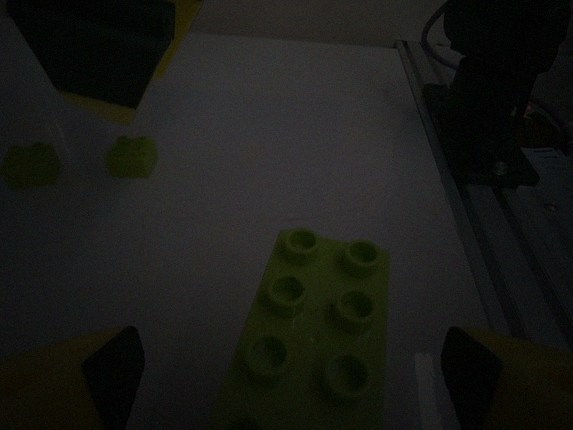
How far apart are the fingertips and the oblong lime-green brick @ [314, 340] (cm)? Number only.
1.8
